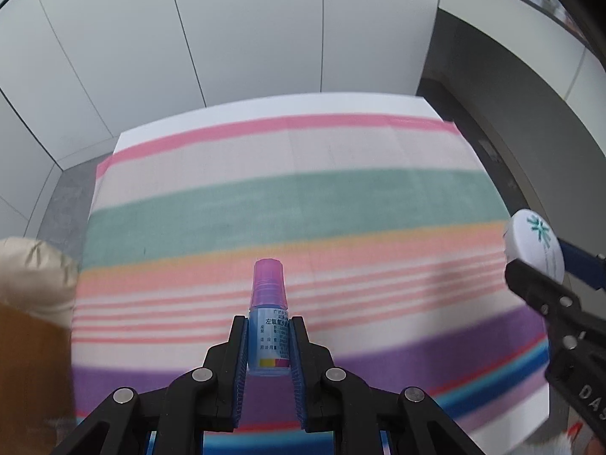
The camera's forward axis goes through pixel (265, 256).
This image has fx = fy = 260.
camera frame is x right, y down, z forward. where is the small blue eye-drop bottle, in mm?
[1, 26, 114]
